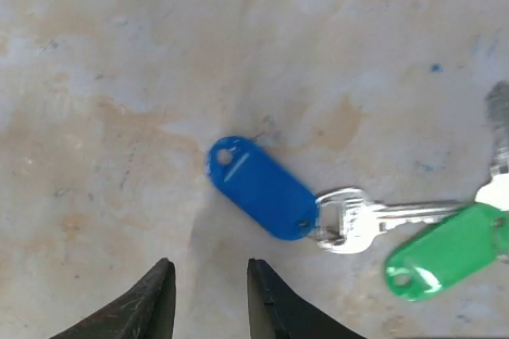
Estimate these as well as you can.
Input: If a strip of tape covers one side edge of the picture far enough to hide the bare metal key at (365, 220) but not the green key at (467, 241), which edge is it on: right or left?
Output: left
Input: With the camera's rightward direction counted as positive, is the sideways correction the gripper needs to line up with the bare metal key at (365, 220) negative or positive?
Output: positive
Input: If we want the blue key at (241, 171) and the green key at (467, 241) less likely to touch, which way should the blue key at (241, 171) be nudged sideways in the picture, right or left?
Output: left
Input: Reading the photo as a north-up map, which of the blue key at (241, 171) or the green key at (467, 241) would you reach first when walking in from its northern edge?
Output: the blue key
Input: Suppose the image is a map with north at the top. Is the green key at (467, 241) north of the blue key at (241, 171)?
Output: no
